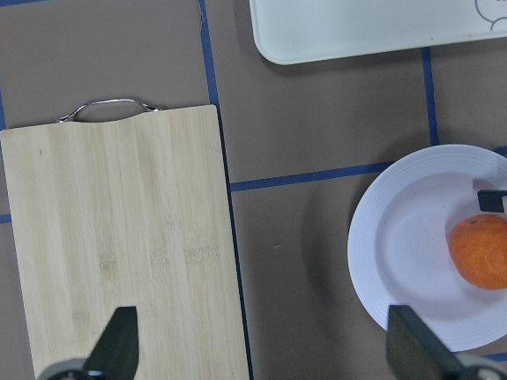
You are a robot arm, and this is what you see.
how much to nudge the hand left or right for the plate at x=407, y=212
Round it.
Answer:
19 centimetres right.
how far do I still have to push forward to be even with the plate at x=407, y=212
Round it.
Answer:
30 centimetres.
